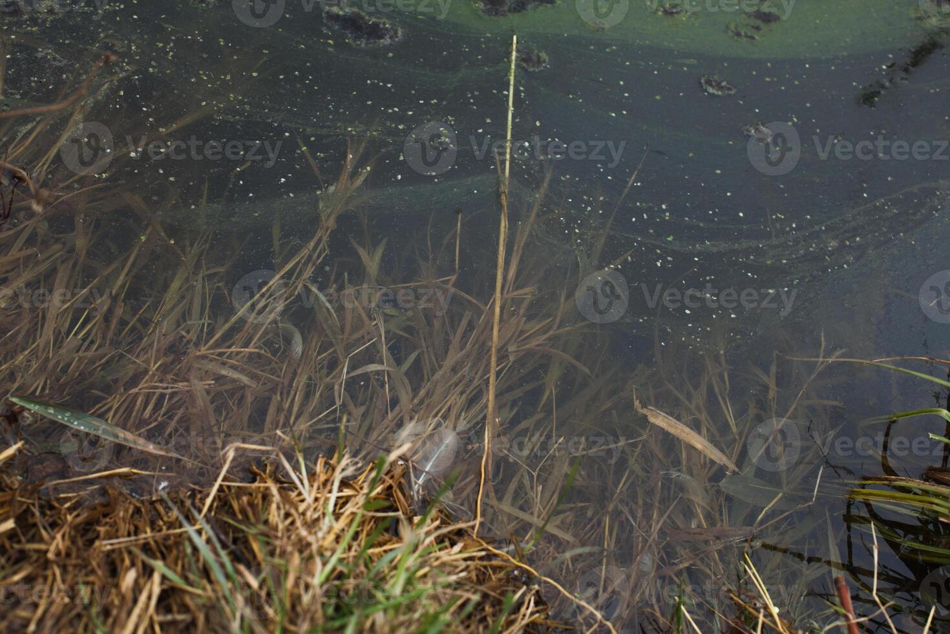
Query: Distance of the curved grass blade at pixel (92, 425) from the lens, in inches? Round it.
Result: 41 in.
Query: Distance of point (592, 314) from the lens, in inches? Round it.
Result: 50 in.
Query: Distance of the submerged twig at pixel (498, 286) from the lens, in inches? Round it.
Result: 47 in.
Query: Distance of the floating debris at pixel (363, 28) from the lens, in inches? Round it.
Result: 56 in.
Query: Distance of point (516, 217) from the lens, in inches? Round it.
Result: 51 in.
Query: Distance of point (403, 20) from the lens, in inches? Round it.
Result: 57 in.
